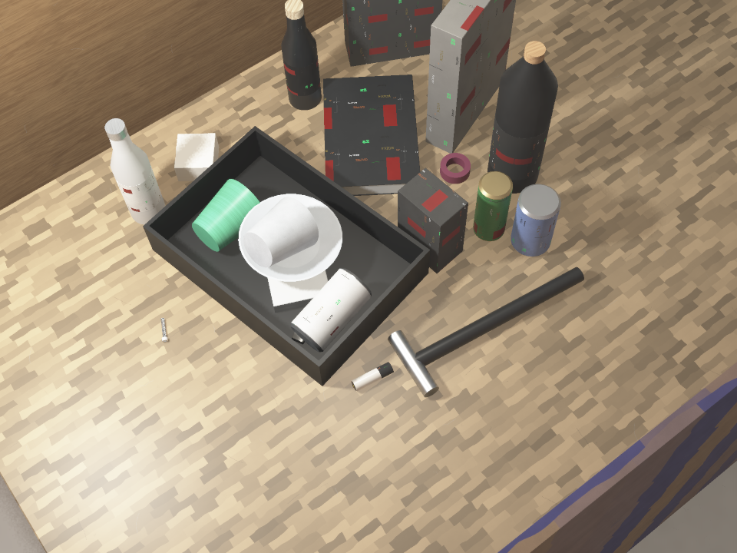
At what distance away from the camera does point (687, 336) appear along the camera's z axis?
155.3 centimetres

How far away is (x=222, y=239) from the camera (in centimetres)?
158.9

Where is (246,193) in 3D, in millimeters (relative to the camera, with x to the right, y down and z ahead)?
(-196, -134, 1597)

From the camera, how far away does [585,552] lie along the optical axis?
4.817 ft

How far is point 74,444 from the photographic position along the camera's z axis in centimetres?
148.9

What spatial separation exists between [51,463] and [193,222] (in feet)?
1.489

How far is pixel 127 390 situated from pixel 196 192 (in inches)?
13.61

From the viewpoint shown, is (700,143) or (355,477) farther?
(700,143)

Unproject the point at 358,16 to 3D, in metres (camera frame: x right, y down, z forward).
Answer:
(-0.017, -0.452, 1.722)

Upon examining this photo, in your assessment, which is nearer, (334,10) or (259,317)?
(259,317)

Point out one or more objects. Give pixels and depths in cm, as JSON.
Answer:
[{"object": "cup", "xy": [224, 215], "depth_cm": 158.5}, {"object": "bottle", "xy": [523, 117], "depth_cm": 150.9}]

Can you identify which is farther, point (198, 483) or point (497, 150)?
point (497, 150)

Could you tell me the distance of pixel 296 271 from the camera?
61.41 inches

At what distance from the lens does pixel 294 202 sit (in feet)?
5.014

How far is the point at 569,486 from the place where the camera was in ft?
4.727

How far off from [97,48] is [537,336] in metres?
0.958

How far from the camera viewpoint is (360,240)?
5.402 feet

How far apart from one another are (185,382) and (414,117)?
60.6cm
